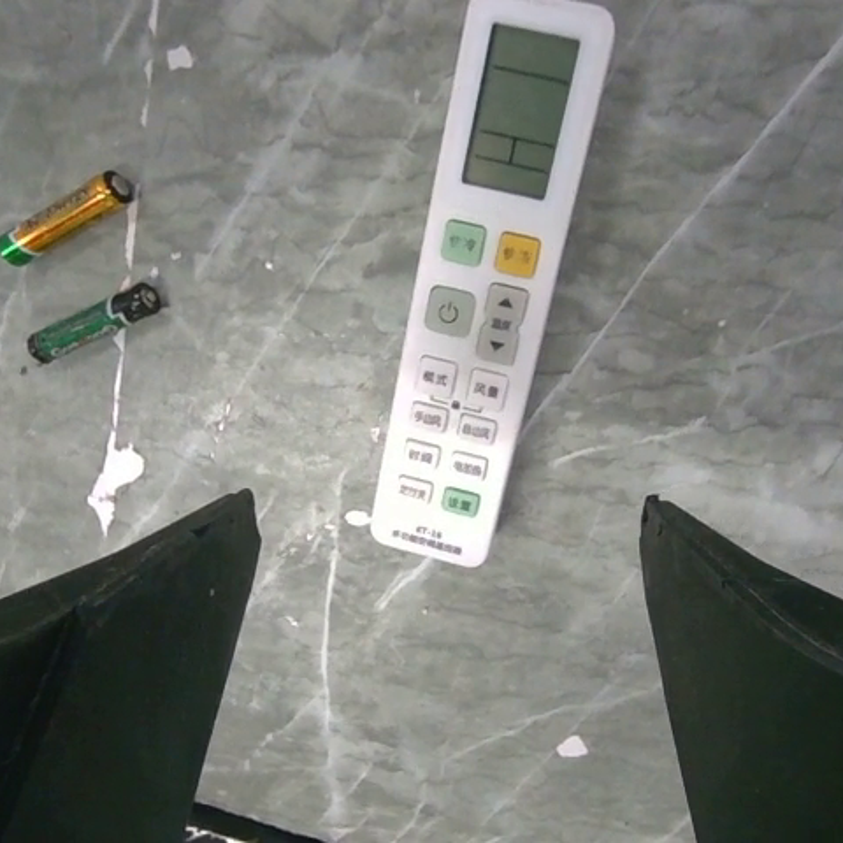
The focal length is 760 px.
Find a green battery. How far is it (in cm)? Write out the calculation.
Position in the image: (100, 320)
Opposite edges: (31, 353), (158, 293)
Size in the image = √((158 − 31)² + (353 − 293)²) = 140 px
Real size ≈ 4.4 cm
Distance from the camera = focal length × real size ÷ size in the image = 760 × 4.4 ÷ 140 = 23.9 cm
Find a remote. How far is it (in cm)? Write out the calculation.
Position in the image: (534, 43)
Opposite edges: (419, 259), (553, 291)
Size in the image = √((553 − 419)² + (291 − 259)²) = 138 px
Real size ≈ 3.5 cm
Distance from the camera = focal length × real size ÷ size in the image = 760 × 3.5 ÷ 138 = 19.3 cm
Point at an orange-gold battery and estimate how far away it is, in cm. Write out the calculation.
Position in the image: (106, 194)
Opposite edges: (0, 255), (129, 180)
Size in the image = √((129 − 0)² + (255 − 180)²) = 149 px
Real size ≈ 4.5 cm
Distance from the camera = focal length × real size ÷ size in the image = 760 × 4.5 ÷ 149 = 23.0 cm
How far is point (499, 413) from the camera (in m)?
0.205
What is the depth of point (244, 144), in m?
0.213
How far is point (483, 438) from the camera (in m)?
0.206
